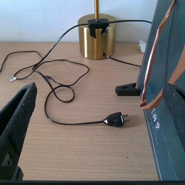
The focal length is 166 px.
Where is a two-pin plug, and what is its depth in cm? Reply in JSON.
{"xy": [114, 119], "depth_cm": 36.5}
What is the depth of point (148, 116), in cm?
37.7
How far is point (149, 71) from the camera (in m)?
0.269
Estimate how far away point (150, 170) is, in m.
0.306
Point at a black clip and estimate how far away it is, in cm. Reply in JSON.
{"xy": [127, 90], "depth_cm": 42.9}
